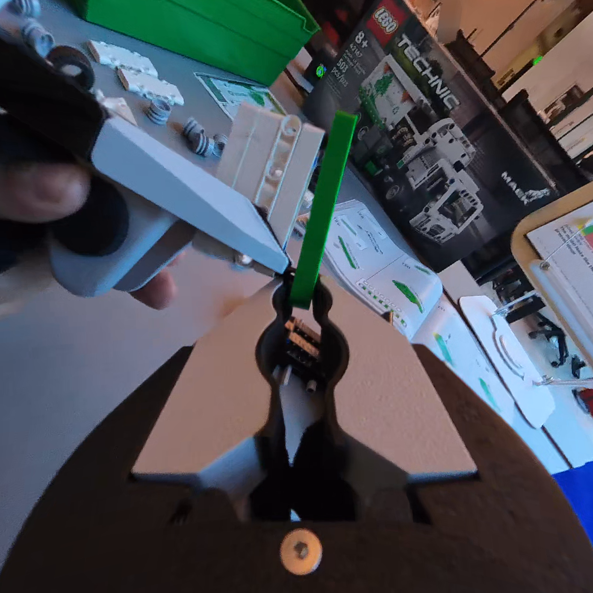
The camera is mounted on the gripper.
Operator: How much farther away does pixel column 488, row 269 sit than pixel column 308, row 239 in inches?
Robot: Roughly 50 in.
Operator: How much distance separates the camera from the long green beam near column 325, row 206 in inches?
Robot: Roughly 5 in.
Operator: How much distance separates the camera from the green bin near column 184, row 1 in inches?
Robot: Roughly 15 in.
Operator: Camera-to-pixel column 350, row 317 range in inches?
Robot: Roughly 4 in.
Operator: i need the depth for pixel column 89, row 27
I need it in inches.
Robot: Roughly 14 in.
